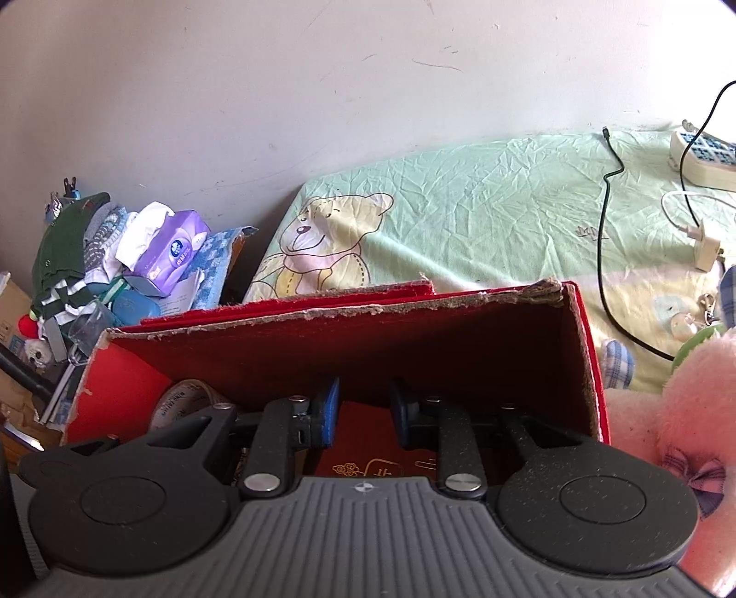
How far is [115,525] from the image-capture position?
0.036m

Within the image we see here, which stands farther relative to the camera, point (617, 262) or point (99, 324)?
point (99, 324)

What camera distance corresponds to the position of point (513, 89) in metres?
0.370

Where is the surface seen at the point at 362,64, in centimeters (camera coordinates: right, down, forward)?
(-0.4, -31.4, 38.2)

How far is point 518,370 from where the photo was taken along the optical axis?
0.143m

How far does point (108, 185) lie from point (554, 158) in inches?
33.98

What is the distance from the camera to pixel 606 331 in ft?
0.701

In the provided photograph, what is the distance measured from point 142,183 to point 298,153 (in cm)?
37.2

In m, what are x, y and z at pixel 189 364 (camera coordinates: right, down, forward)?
(-0.123, 0.045, 0.215)

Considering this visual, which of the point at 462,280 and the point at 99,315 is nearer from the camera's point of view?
the point at 462,280

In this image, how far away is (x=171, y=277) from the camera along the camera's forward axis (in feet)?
1.624

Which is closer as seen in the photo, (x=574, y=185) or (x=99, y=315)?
(x=574, y=185)

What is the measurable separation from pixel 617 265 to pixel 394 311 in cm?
24.1

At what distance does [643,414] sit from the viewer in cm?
11.3

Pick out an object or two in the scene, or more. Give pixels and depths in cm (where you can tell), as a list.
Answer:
- black cable (600, 238)
- envelope (368, 460): 17.7 cm
- purple tissue pack (175, 248): 49.8 cm
- green bear-print sheet (460, 221): 34.9 cm
- pink plush toy (680, 414)
- power strip (704, 156)

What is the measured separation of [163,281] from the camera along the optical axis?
18.94 inches

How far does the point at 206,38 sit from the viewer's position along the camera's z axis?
0.354 m

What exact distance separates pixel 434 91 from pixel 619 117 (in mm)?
285
